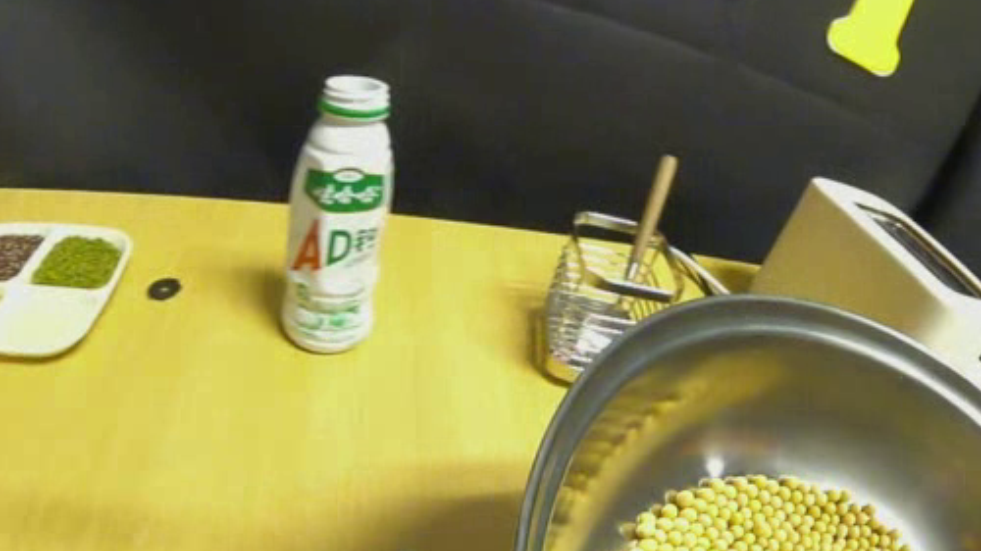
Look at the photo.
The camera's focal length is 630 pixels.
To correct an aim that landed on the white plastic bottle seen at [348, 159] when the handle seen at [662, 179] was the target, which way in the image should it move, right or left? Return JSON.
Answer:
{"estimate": "right"}
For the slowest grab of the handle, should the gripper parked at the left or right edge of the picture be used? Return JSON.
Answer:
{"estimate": "left"}
